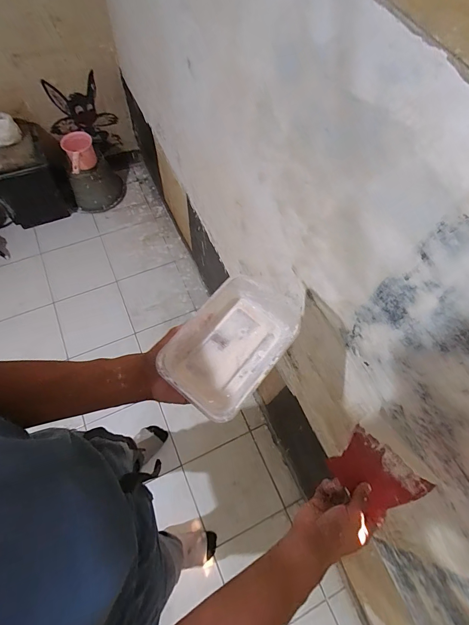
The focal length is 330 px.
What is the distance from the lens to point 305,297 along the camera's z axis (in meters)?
0.640

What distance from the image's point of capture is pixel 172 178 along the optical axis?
1380mm

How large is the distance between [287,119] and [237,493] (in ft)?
4.192

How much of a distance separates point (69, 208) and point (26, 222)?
0.209 meters

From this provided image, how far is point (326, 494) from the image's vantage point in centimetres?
49.5

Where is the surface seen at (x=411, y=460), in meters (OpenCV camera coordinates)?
(0.269, 0.225, 0.512)

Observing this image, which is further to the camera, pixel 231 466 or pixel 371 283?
pixel 231 466

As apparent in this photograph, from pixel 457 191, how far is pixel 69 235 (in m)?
1.721

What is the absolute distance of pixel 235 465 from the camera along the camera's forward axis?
52.98 inches

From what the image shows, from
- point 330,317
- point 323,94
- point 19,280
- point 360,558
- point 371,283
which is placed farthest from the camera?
point 19,280

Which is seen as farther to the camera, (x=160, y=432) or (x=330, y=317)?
(x=160, y=432)

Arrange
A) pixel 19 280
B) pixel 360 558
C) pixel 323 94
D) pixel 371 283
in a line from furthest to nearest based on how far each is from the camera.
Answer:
pixel 19 280 → pixel 360 558 → pixel 371 283 → pixel 323 94

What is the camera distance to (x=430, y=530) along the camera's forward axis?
0.559 metres

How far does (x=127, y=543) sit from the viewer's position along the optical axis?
1.374ft

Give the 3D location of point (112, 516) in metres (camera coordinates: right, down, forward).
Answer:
(-0.154, 0.257, 0.427)

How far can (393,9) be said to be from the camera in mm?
286

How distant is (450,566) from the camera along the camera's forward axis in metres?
0.537

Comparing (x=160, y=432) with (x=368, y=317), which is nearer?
(x=368, y=317)

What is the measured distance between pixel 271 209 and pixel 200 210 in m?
0.646

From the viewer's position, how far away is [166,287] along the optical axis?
5.277ft

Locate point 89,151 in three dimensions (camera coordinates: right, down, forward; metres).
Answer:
(-0.660, -0.735, 1.493)

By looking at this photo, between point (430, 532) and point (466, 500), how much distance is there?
164 millimetres

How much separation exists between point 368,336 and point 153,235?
4.615ft
